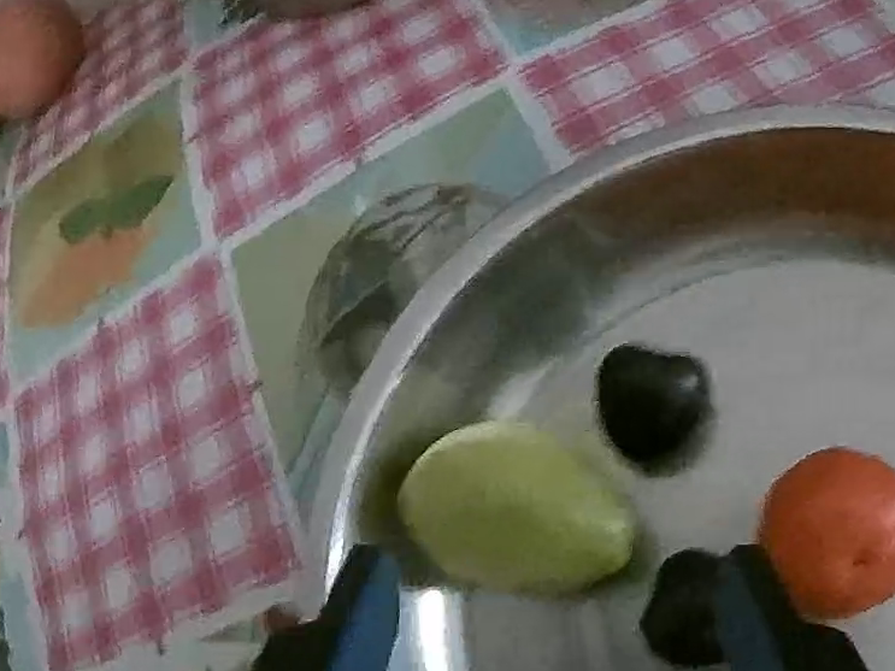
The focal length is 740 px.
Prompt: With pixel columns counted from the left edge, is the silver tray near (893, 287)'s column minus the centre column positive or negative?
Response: positive

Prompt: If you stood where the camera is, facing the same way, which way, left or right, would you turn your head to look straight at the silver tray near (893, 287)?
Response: right

